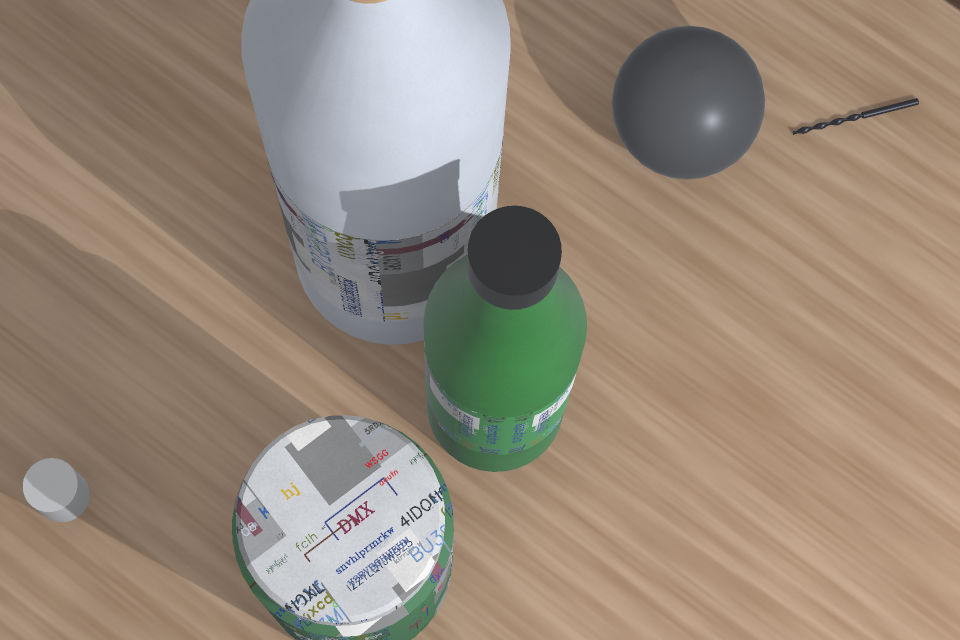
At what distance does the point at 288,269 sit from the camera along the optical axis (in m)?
0.836

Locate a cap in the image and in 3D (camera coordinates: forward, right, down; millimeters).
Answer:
(56, 490), at (780, -176, 71)

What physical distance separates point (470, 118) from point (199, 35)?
296 mm

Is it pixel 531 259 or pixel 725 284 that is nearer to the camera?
pixel 531 259

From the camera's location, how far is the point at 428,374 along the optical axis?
2.370 feet

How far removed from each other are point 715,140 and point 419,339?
0.155 m

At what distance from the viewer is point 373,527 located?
68.2 cm

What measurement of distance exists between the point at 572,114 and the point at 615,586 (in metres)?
0.215

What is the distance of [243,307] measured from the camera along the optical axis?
0.831 metres

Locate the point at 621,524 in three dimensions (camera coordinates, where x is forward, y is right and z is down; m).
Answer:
(0.809, 0.061, 0.088)

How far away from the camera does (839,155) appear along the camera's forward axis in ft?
2.803

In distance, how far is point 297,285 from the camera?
2.735 feet

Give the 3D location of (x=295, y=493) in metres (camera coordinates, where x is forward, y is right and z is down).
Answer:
(0.684, -0.067, 0.063)

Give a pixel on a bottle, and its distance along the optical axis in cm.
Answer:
[503, 343], 64.8 cm

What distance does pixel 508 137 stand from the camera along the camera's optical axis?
85.3cm

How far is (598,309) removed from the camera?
32.82 inches

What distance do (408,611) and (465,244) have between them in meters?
0.142

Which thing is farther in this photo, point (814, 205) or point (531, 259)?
point (814, 205)

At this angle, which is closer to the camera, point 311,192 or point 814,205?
point 311,192
